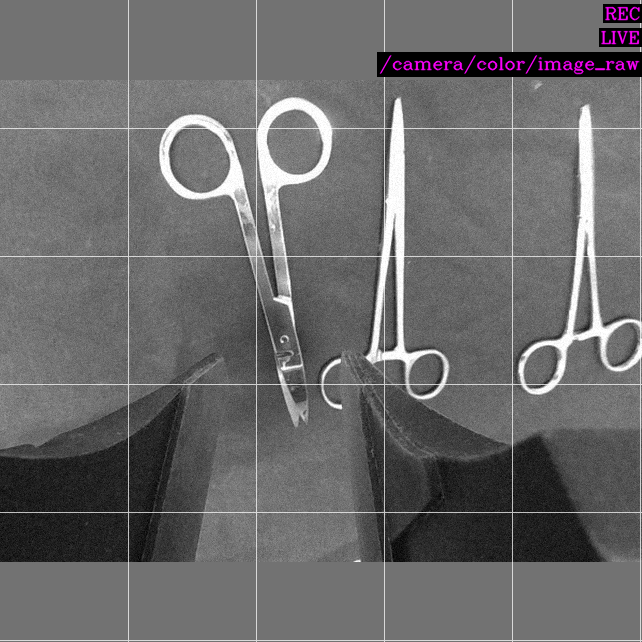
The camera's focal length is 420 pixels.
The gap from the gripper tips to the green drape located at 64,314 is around 8.8cm.
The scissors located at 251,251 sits 4.5cm from the gripper's fingertips.
